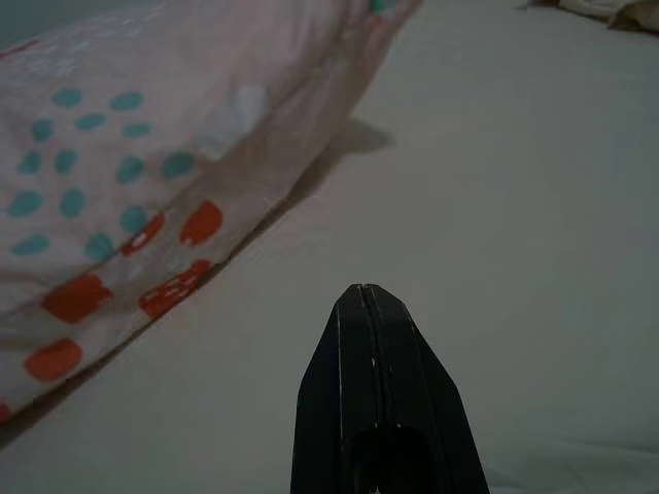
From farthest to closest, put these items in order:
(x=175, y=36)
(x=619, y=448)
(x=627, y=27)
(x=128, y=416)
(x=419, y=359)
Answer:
(x=627, y=27) → (x=175, y=36) → (x=128, y=416) → (x=619, y=448) → (x=419, y=359)

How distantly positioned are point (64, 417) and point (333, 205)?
218 millimetres

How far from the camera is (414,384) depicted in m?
0.073

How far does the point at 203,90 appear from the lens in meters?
0.242

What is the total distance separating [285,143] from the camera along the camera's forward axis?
0.275 m

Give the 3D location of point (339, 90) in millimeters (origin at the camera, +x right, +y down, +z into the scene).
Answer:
(8, -106, 294)

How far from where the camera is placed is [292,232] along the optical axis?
310 mm

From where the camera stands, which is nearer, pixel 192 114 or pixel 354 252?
pixel 192 114

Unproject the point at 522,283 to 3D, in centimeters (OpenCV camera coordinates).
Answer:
(12.0, 2.6, 25.7)

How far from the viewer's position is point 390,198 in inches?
13.19

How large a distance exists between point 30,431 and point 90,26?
0.967ft

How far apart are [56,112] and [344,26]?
0.576 feet

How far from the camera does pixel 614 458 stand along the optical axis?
187 mm

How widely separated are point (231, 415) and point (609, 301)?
22.0 centimetres

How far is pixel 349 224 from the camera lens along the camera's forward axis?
31.4 centimetres

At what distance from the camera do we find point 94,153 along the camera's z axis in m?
0.220

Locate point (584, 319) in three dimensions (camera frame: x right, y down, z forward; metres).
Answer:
(0.144, 0.044, 0.233)

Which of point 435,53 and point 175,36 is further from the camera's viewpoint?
point 435,53

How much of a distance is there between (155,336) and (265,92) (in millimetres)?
161

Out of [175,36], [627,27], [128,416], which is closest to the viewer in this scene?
[128,416]

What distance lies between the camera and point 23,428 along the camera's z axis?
22.1 centimetres

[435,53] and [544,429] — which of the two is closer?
[544,429]

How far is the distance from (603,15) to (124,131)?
71.1 cm
